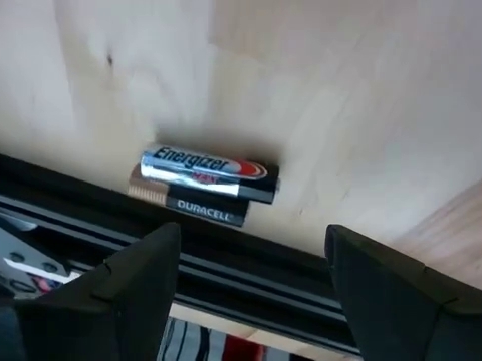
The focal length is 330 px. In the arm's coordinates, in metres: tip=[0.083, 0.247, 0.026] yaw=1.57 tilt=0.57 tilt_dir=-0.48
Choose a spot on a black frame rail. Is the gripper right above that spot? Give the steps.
Black frame rail: at (251, 281)
Spot straight below the gripper: (265, 209)
Error right in the image ≈ -0.002 m
Error up in the image ≈ -0.062 m
Image right, in the arm's axes = (cos(yaw), sin(yaw)) = (cos(1.57), sin(1.57)) = (0.001, 1.000)
Image up, in the arm's axes = (-sin(yaw), cos(yaw)) = (-1.000, 0.001)
Move = error right × image right + error up × image up = -0.002 × (0.001, 1.000) + (-0.062) × (-1.000, 0.001) = (0.062, -0.002) m
Goal = tip + move = (0.083, 0.247) + (0.062, -0.002) = (0.145, 0.245) m
Length of the move = √(0.062² + (-0.002)²) = 0.062 m
Lined up (within 0.02 m)? 0.062 ≥ 0.02, so no
